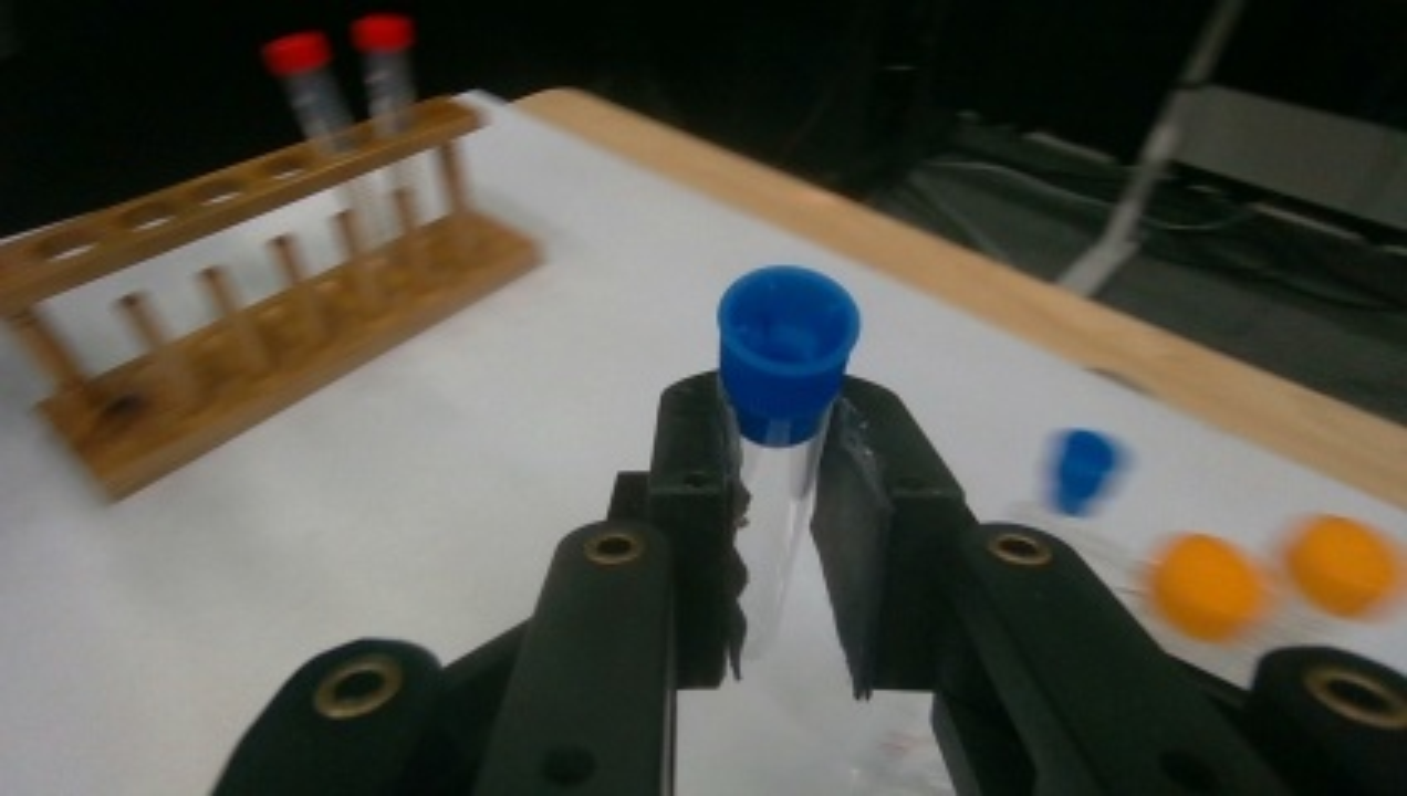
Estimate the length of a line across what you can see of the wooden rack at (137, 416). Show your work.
Physical span ≈ 10.7 cm
Edge pixels: (219, 170), (313, 390)
Span in pixels = √((313 − 219)² + (390 − 170)²) = 239 px
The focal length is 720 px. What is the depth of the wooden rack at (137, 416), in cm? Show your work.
Distance from the camera = focal length × physical span / span in pixels = 720 × 10.7 / 239 = 32.2 cm
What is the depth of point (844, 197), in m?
1.728
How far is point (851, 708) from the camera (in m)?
0.246
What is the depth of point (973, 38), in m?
1.729
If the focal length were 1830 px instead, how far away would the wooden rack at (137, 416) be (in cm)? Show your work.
Distance from the camera = focal length × physical span / span in pixels = 1830 × 10.7 / 239 = 81.9 cm
